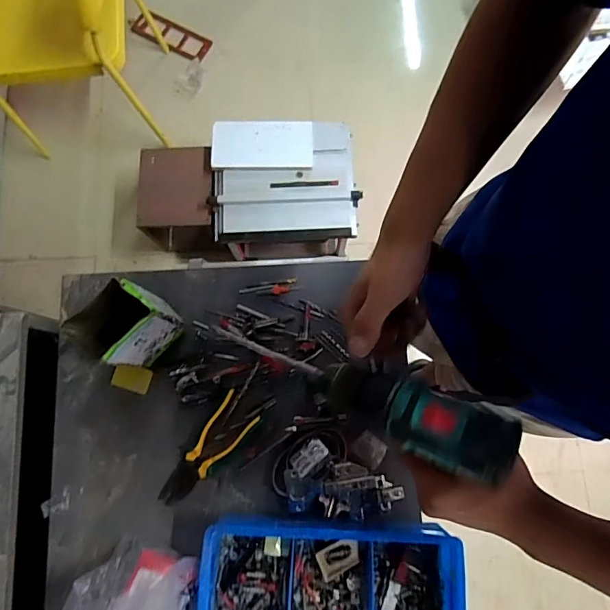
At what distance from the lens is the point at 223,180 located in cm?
124.8

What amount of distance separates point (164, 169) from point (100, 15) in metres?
0.386

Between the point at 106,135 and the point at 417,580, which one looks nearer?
the point at 417,580

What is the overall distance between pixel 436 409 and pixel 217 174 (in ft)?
3.575

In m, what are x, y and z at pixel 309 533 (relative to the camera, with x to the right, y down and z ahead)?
(0.006, 0.306, 0.589)

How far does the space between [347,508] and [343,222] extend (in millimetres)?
794

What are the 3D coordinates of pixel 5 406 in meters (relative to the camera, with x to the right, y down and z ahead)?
(-0.411, 0.139, 0.605)

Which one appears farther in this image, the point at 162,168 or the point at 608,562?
the point at 162,168

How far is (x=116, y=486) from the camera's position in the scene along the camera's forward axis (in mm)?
674

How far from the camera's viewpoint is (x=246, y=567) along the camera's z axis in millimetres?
629

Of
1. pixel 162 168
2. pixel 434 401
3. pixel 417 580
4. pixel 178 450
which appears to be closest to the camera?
pixel 434 401

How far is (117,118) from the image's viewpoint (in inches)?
62.44

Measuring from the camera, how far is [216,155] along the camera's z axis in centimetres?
122.8

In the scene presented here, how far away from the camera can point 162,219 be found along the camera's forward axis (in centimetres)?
125.0

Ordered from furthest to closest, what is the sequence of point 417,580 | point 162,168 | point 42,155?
point 42,155 > point 162,168 > point 417,580

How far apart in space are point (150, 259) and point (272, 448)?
1032 mm

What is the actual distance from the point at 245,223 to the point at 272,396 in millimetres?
662

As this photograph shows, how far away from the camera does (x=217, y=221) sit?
4.073 ft

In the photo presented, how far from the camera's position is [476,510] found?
35.9 centimetres

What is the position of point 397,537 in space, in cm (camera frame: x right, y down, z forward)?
(12.6, 31.6, 59.8)

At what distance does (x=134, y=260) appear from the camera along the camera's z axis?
4.935ft

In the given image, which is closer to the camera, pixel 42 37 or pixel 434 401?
pixel 434 401

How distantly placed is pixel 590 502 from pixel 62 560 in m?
1.662
